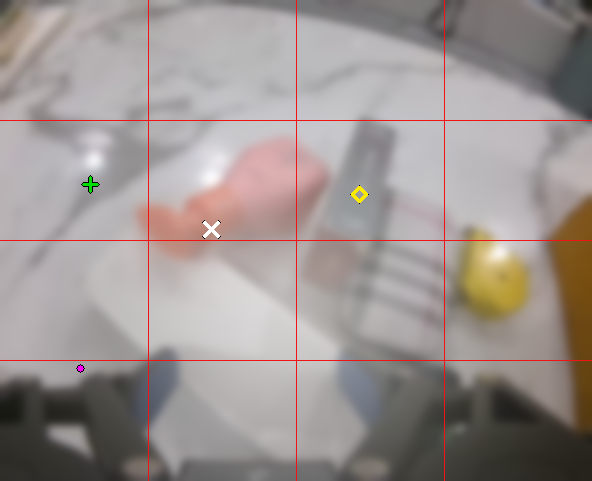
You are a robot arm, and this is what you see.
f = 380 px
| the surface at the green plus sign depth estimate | 9.3 inches. |
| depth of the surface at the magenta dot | 6.8 inches. |
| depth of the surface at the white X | 7.0 inches. |
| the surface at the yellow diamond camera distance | 7.4 inches. |
